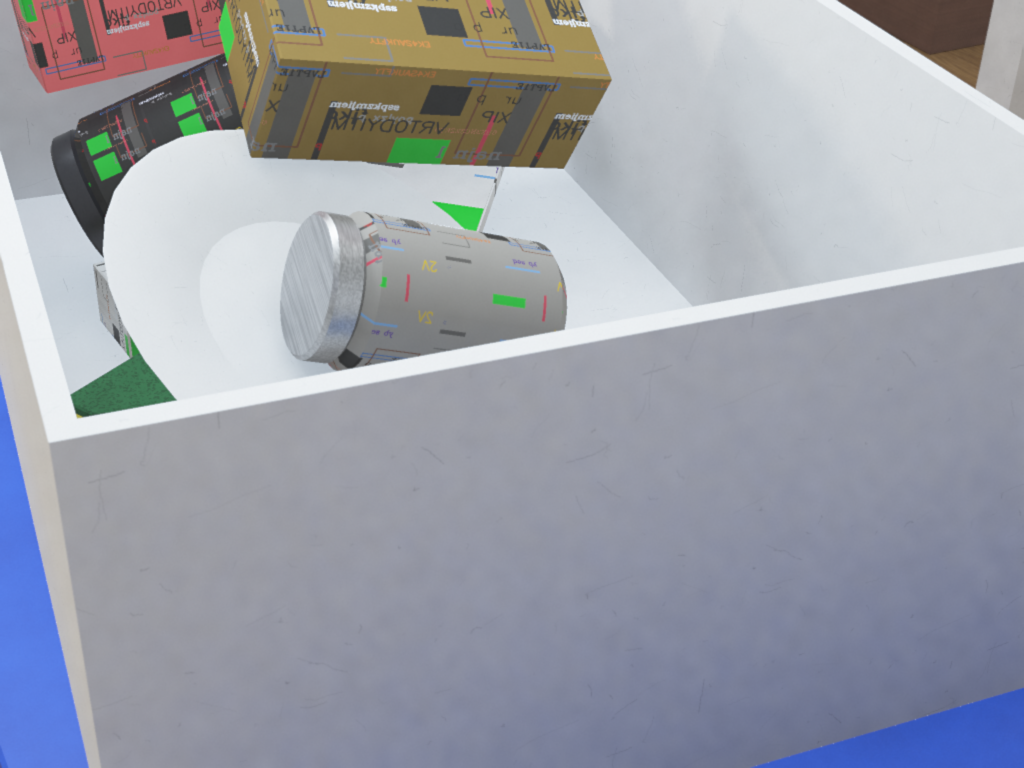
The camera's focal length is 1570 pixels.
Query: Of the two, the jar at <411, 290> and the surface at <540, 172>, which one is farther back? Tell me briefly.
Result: The surface at <540, 172> is more distant.
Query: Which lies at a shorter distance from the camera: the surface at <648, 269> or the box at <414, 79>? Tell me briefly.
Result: The box at <414, 79> sits closer.
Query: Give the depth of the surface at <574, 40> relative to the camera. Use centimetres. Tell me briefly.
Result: The surface at <574, 40> sits about 78.0 cm away.
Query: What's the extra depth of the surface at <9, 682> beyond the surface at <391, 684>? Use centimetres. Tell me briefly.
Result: 12.8 cm farther.
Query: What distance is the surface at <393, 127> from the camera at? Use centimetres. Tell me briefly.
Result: It's about 75.8 cm away.
